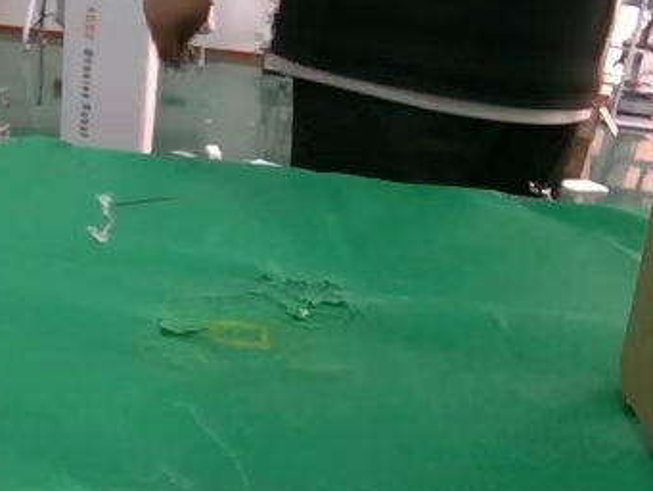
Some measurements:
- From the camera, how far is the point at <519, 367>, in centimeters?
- Maybe 46.8 centimeters.
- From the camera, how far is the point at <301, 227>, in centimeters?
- Maybe 66.4 centimeters.
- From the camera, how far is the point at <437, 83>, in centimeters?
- Maybe 86.5 centimeters.
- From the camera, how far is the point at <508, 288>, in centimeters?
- Maybe 59.5 centimeters.
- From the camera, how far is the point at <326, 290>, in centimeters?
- Maybe 53.9 centimeters.
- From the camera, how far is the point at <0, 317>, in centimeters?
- Maybe 41.5 centimeters.
